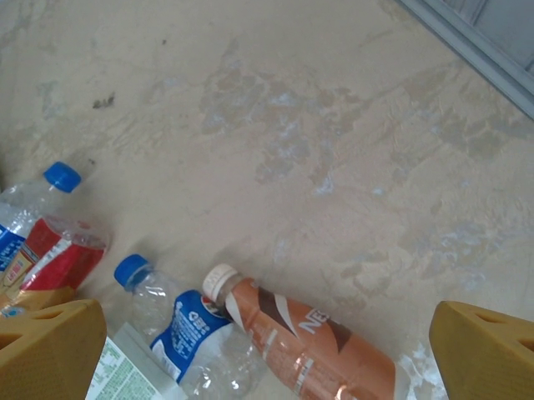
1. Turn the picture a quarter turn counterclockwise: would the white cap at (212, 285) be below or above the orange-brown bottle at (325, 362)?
below
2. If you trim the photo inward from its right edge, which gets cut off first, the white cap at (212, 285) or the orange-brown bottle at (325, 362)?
the orange-brown bottle
